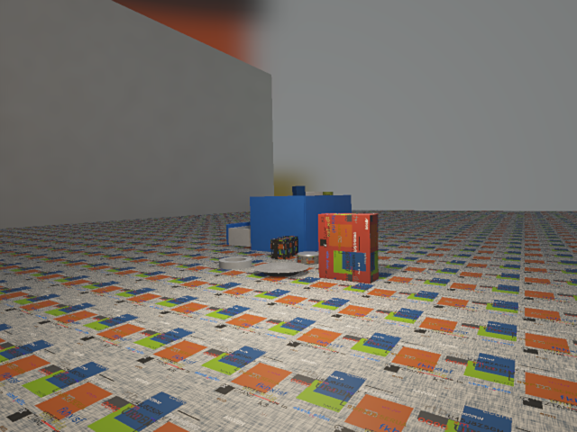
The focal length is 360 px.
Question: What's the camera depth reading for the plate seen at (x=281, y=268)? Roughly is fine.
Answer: Approximately 1.2 metres.

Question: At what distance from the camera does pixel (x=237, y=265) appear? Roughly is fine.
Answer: It's about 1.2 metres away.

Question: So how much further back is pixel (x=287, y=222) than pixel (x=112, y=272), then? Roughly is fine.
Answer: The gap is 0.3 metres.

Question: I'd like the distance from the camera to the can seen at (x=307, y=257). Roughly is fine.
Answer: Its depth is about 1.3 metres.

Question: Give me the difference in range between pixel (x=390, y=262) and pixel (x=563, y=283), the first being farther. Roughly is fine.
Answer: Just about 0.3 metres.

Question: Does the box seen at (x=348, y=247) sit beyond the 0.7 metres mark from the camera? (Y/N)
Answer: Y

